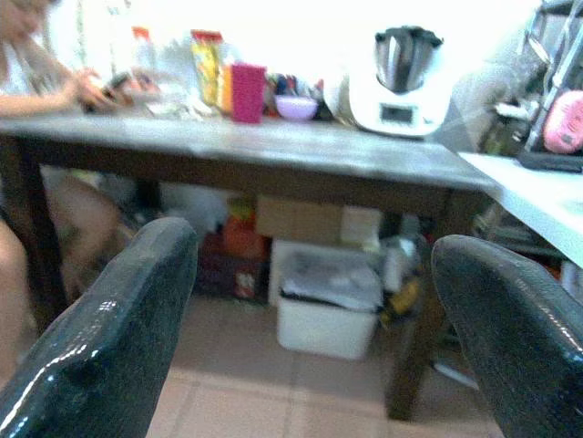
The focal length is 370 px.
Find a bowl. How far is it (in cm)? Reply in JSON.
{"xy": [292, 107], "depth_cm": 116.8}
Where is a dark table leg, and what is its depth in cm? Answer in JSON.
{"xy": [27, 209], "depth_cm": 91.1}
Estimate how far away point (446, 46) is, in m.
1.10
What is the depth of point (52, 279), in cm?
101.3
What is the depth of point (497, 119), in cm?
117.5
